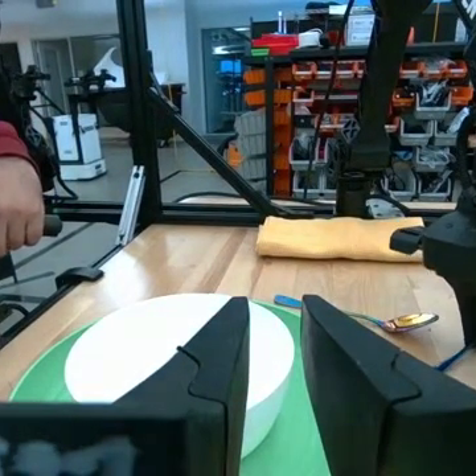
Q1. If I'm looking through this camera, how far away is the white bowl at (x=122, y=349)? Tell me briefly.
A1. Roughly 301 mm.

Q2. How far do I shift left or right to line up with the white bowl? Tell me briefly.
A2. 88 mm left, approximately.

Q3. in gripper frame, up/down to the white bowl? Tell me briefly.
A3. Go 122 mm down.

